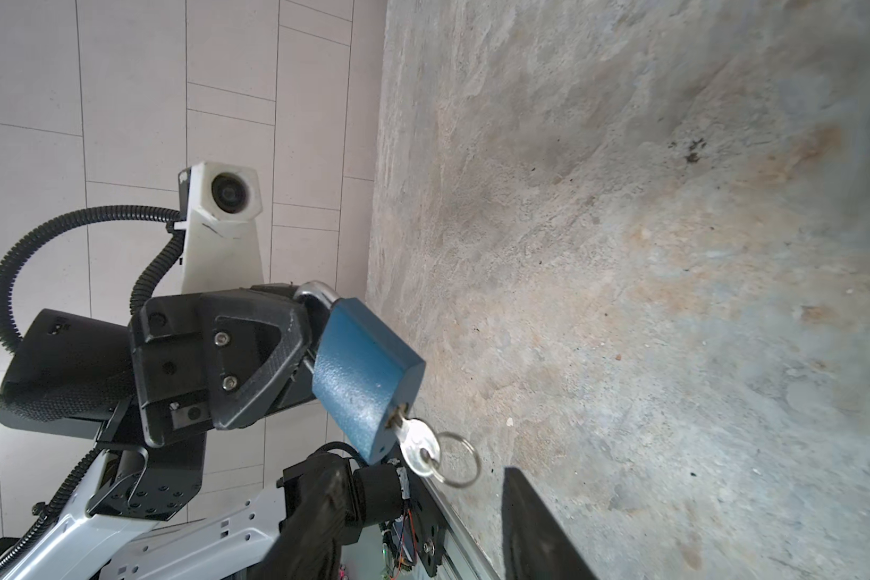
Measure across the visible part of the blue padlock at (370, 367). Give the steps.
Actual size ≈ 3.9 cm
Edges: (328, 411), (399, 337)
Size in the image = √((399 − 328)² + (411 − 337)²) = 103 px
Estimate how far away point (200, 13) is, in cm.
55.4
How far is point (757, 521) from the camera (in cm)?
15.7
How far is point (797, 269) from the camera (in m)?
0.147
